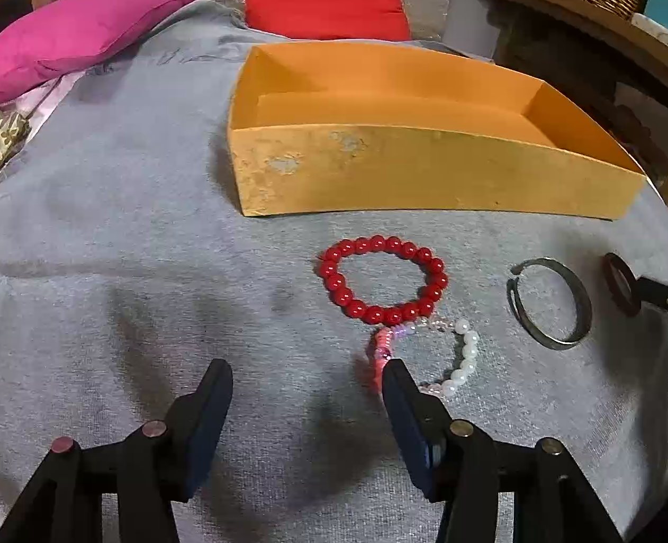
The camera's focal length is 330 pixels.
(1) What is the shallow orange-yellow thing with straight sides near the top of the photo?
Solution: It is an open, empty box with worn patches on its front.
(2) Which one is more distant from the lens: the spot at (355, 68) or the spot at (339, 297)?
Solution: spot at (355, 68)
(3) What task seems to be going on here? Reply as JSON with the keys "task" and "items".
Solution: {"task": "picking up jewellery, perhaps to put it in the box", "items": ["red bead bracelet", "pink and white bead bracelet", "metal bangle", "dark brown ring-shaped band"]}
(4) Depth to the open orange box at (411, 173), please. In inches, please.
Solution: 7.2
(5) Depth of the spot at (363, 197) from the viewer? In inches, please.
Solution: 7.7
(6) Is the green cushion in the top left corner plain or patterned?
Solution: The cushion in the top left corner is bright pink, not green, and it looks plain.
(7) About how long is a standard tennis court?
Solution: About 24 metres (78 feet)
